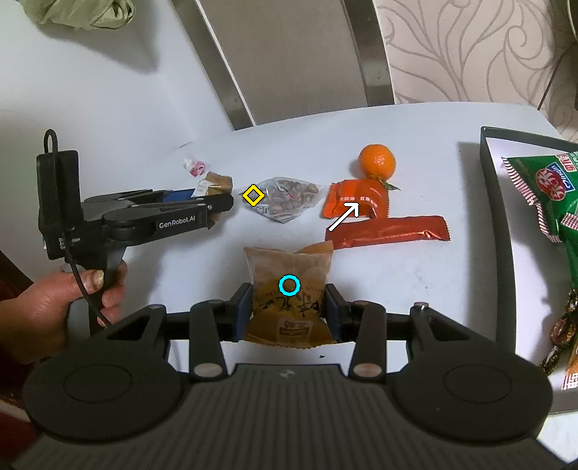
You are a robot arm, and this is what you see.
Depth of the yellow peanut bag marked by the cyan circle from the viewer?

about 13.3 centimeters

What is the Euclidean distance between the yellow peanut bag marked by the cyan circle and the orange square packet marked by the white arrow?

about 15.7 centimeters

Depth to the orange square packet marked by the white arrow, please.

about 26.5 centimeters

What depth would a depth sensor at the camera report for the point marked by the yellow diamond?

about 30.5 centimeters

